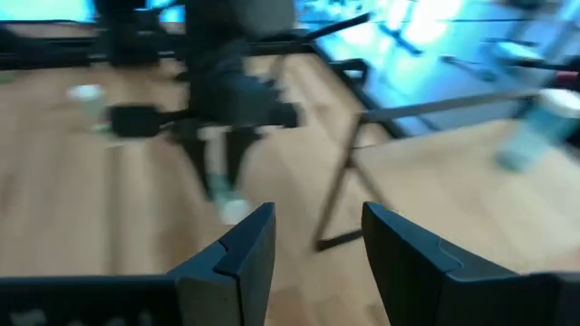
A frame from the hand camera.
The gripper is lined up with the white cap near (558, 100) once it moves 7 inches to the right and 1 inch up.
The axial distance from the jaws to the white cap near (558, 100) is 4 inches.
